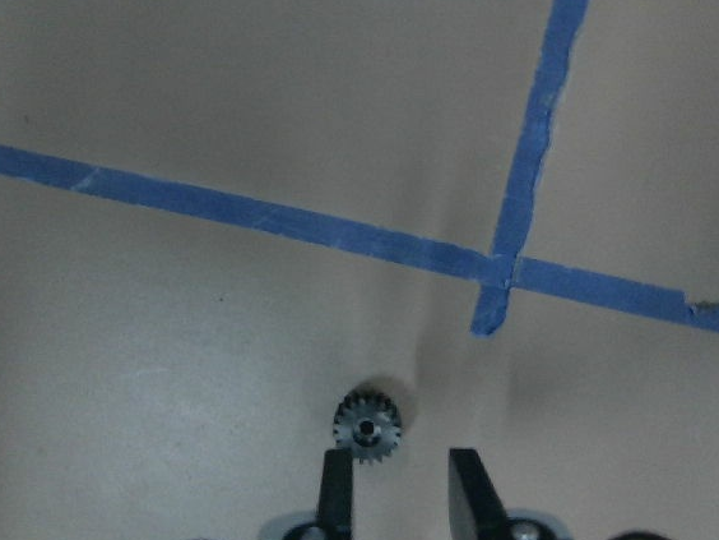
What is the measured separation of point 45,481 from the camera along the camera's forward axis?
0.214m

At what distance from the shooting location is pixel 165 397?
20.5cm

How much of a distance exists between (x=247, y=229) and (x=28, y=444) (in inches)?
4.53

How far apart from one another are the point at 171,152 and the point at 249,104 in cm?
3.0

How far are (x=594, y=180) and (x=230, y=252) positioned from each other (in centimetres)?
11.7

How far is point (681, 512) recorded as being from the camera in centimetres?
18.9

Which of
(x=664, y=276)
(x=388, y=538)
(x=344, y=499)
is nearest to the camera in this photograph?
(x=344, y=499)

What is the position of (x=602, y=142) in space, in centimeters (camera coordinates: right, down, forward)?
(7.2, -3.8, 17.8)

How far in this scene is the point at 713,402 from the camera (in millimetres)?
183

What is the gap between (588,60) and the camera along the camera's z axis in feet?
0.575

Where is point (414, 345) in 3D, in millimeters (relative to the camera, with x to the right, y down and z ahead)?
(18, 24, 192)

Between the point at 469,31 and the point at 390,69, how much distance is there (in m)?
0.026

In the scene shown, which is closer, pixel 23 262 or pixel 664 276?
pixel 664 276

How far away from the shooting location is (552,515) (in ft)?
0.606

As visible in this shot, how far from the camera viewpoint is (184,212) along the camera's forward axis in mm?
195

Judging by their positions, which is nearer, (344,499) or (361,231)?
(344,499)

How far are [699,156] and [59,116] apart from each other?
7.94 inches

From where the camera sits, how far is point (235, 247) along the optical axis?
0.639 feet

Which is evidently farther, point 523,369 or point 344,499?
point 523,369

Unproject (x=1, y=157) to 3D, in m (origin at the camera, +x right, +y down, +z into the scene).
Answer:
(-0.122, -0.038, 0.201)

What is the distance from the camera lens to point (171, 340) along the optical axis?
0.202 metres

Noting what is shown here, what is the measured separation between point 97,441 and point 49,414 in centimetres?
2.0

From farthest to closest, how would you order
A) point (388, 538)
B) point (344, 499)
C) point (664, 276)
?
1. point (388, 538)
2. point (664, 276)
3. point (344, 499)
